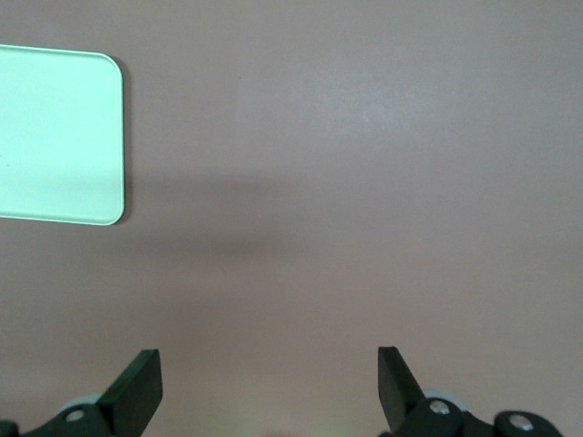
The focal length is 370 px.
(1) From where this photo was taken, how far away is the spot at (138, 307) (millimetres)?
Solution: 647
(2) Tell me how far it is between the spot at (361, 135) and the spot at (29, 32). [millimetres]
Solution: 523
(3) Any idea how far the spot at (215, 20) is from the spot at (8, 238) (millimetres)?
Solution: 499
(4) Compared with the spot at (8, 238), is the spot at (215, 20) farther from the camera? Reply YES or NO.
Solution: NO.
